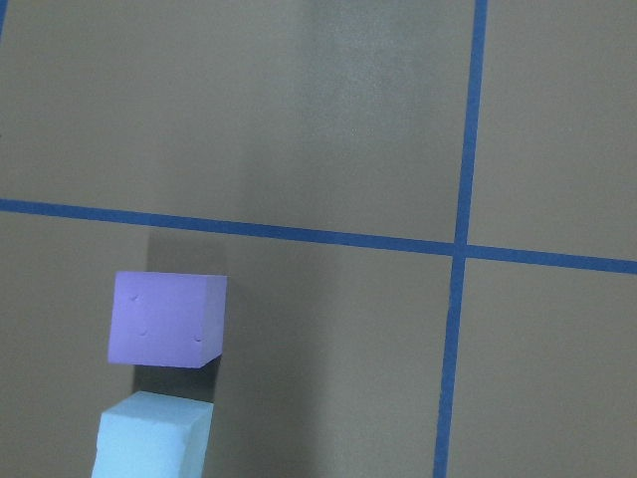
How much distance separates the camera from the spot at pixel (x=575, y=22)? Measure in metres. Digits only.
Answer:
0.369
Camera-to-spot at pixel (x=29, y=311) range? Measure in metres. Digits only.
Answer:
0.366
Does the spot at pixel (x=431, y=345) lie beyond 0.2 metres of the camera? Answer yes or no.
Answer:
yes
The spot at pixel (x=547, y=203): less than 0.6 metres from camera? Answer yes or no.
Answer:
yes
The spot at pixel (x=560, y=221) is less than 0.2 metres from camera, true? Answer yes or no.
Answer:
no
What is the distance between the camera and the spot at pixel (x=422, y=397)? Measure in metres. Digits only.
Answer:
0.350
